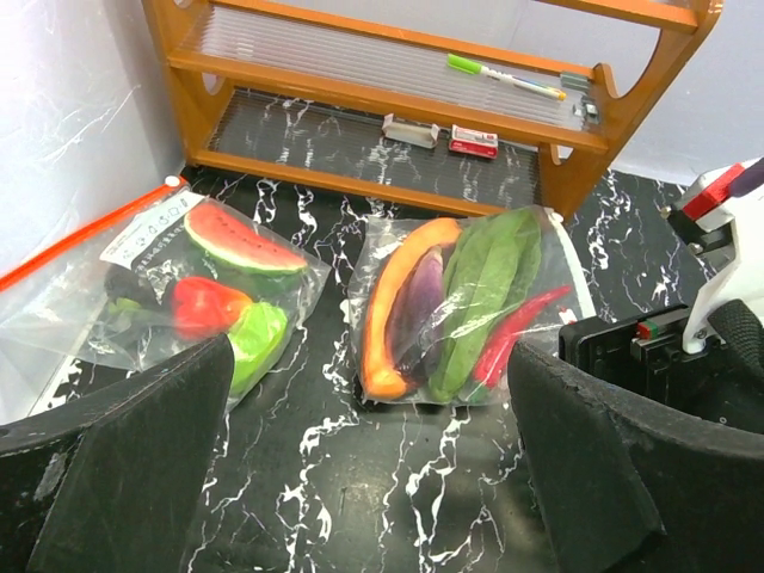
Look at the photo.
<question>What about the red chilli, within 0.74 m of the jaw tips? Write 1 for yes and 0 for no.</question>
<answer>1</answer>
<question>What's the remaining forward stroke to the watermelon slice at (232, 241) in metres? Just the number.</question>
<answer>0.274</answer>
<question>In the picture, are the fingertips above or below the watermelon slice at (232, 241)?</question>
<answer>below</answer>
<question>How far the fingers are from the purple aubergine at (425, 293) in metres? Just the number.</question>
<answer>0.341</answer>
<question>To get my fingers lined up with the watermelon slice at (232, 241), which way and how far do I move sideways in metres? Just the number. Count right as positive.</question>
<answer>-0.149</answer>
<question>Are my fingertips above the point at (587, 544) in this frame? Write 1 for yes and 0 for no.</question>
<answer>1</answer>
